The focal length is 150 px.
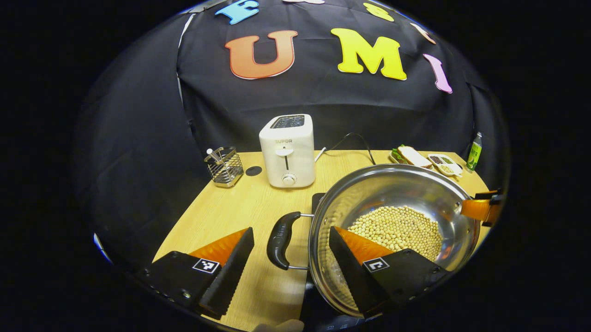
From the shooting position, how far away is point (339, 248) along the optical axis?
0.350 ft

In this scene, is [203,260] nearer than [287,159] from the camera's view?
Yes

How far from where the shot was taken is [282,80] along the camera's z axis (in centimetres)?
46.4

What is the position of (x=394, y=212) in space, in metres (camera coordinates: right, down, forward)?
(0.173, 0.087, 0.201)

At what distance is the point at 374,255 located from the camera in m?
0.079

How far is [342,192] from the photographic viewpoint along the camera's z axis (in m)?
0.188

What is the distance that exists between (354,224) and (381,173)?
0.102m

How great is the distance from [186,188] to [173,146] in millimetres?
218

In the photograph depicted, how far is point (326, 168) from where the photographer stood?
42.1 cm

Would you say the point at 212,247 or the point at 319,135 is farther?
the point at 319,135

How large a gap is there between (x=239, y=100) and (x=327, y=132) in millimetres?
379

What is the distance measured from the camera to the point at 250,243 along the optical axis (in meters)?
0.127

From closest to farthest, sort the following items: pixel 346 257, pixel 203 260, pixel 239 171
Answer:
pixel 203 260 < pixel 346 257 < pixel 239 171

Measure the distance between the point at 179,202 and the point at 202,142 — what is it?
1.087 ft

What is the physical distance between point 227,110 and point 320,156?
16.65 inches

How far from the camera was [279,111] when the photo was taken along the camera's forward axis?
1.717ft

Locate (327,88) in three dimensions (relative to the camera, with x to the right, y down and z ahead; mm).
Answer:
(129, -345, 476)

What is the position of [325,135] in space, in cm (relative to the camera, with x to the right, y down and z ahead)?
(12.8, -14.9, 56.9)

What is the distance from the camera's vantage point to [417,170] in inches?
7.56

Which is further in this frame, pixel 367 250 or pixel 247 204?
pixel 247 204

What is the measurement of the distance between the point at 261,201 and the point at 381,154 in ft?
1.480

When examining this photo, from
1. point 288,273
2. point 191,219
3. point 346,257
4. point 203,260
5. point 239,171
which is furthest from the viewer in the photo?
point 239,171

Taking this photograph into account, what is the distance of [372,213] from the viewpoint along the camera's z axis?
8.35 inches
